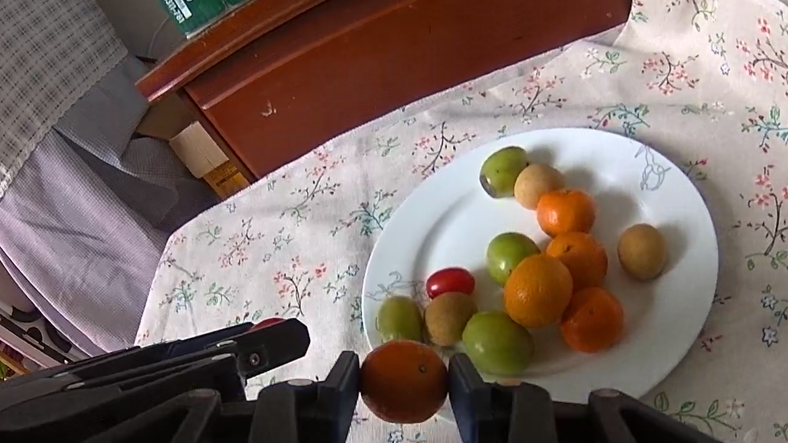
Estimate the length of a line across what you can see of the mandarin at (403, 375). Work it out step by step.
Real size ≈ 2.5 cm
Edge pixels: (403, 341), (403, 423)
Apparent size = 423 − 341 = 82 px
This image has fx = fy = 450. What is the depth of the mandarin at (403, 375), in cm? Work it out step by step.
Distance from the camera = focal length × real size / apparent size = 450 × 2.5 / 82 = 13.7 cm
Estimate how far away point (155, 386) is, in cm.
10.6
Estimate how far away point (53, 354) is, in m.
0.67
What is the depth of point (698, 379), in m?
0.17
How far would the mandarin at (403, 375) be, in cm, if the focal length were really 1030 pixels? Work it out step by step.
Distance from the camera = focal length × real size / apparent size = 1030 × 2.5 / 82 = 31.4 cm
